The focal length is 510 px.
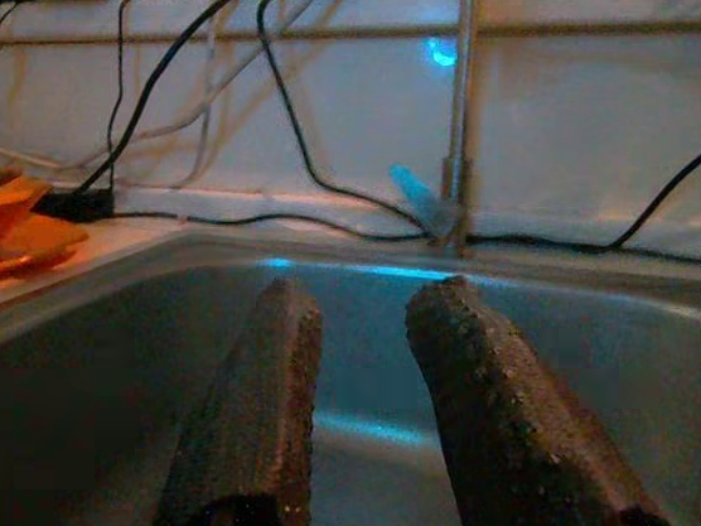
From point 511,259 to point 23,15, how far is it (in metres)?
0.585

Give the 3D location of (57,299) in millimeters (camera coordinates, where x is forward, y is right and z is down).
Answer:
(347, -208, 26)

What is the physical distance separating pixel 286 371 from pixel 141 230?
0.510 meters

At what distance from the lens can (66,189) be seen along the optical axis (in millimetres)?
585

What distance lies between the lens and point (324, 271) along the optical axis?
0.449 meters

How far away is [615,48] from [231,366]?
0.472 meters

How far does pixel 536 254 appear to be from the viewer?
467 mm

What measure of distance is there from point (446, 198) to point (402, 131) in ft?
0.275

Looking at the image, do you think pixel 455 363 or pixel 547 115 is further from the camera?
pixel 547 115

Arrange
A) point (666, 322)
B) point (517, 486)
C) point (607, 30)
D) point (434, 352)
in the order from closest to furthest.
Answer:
point (517, 486) → point (434, 352) → point (666, 322) → point (607, 30)

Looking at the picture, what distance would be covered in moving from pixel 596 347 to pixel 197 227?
0.402m

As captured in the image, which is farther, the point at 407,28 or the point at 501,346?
the point at 407,28

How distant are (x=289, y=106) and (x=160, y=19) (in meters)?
0.159

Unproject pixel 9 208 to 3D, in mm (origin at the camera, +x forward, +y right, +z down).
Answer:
(376, -264, -42)

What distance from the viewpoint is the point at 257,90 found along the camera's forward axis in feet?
1.695

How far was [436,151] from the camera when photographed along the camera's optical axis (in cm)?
48.2

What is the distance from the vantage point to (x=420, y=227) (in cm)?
49.6

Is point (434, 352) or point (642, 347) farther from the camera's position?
point (642, 347)

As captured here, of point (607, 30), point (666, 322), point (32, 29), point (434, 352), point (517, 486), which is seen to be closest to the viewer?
point (517, 486)

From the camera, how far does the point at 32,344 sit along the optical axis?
30.9 centimetres

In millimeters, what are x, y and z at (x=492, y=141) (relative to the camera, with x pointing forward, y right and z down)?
(477, 134, -115)

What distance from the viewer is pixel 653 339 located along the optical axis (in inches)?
14.63

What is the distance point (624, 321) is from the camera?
15.04 inches
